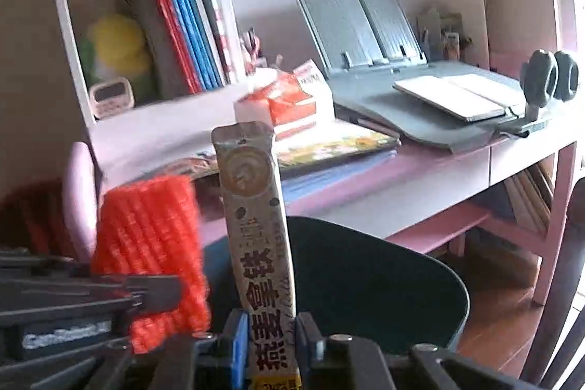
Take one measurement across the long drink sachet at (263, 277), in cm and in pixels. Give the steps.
True size ≈ 2.1 cm
Edges: (235, 282), (293, 273)
Apparent size = sqrt((293 - 235)^2 + (282 - 273)^2) = 59 px
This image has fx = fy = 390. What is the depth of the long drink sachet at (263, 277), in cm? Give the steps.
Distance = focal length * true size / apparent size = 390 * 2.1 / 59 = 13.9 cm
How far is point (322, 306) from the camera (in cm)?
37.7
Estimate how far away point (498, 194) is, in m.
1.15
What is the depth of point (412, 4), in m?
0.95
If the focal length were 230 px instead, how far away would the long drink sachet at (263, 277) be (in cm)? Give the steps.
Distance = focal length * true size / apparent size = 230 * 2.1 / 59 = 8.2 cm
